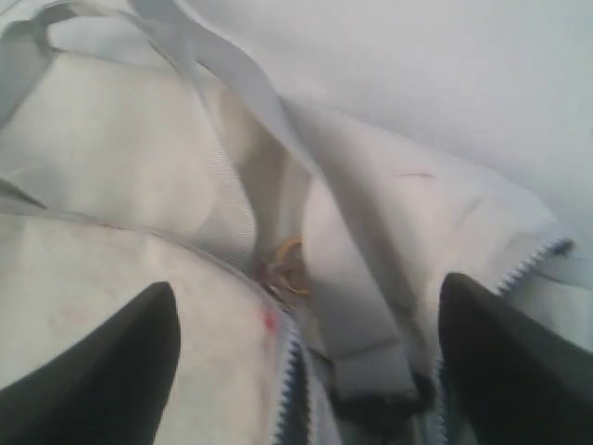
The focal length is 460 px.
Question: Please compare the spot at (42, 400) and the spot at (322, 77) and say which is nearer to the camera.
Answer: the spot at (42, 400)

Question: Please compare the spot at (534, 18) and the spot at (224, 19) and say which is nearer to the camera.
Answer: the spot at (534, 18)

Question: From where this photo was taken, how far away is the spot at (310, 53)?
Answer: approx. 0.289 m

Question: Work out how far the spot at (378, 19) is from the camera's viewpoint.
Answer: approx. 0.281 m

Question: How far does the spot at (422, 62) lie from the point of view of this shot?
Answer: approx. 0.270 m

